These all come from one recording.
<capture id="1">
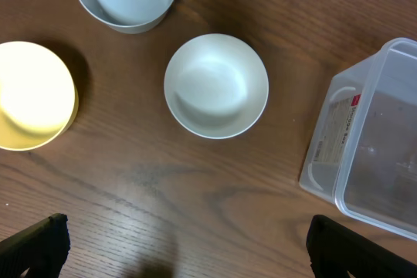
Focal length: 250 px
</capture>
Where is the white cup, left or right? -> left
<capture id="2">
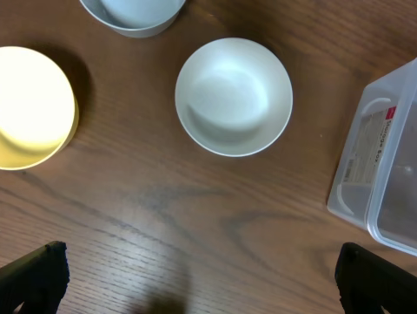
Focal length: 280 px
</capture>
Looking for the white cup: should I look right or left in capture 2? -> left
